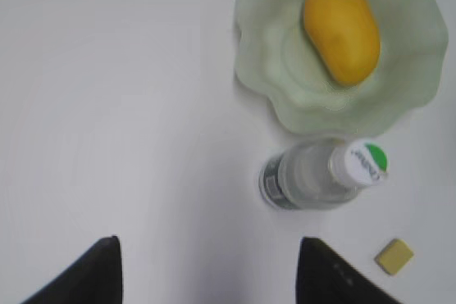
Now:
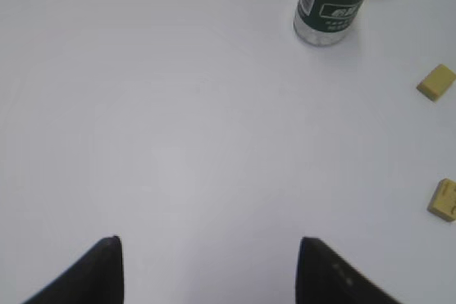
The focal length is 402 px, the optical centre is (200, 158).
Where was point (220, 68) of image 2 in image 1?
[182, 234]
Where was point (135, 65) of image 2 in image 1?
[93, 229]
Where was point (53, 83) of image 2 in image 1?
[4, 252]
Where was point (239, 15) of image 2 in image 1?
[204, 167]
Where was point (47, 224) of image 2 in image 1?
out of view
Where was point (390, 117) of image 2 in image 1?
hidden
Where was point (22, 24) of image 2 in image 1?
out of view
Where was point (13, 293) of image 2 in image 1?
out of view
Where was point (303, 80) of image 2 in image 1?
[265, 250]
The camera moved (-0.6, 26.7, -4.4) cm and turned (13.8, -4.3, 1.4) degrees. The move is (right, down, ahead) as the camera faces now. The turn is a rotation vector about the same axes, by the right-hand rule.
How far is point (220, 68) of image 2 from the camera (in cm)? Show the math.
In image 1: (182, 234)
Lens distortion: small
With the camera's turn undone = (182, 234) rotated by (-13.8, 4.3, -1.4) degrees = (215, 341)
Disparity in y = 341 − 68 = 273 px
Pixels from centre = 341 − 158 = 183 px
Depth = (focal length × move down − pixels from centre × move ahead) / disparity = (402 × 26.7 − 183 × (-4.4)) / 273 = (10733.4 − (-805.2)) / 273 = 11538.6 / 273 = 42.3 cm
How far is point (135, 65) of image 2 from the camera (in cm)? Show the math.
In image 1: (93, 229)
Lens distortion: small
With the camera's turn undone = (93, 229) rotated by (-13.8, 4.3, -1.4) degrees = (121, 336)
Disparity in y = 336 − 65 = 271 px
Pixels from centre = 336 − 158 = 178 px
Depth = (focal length × move down − pixels from centre × move ahead) / disparity = (402 × 26.7 − 178 × (-4.4)) / 271 = (10733.4 − (-783.2)) / 271 = 11516.6 / 271 = 42.5 cm
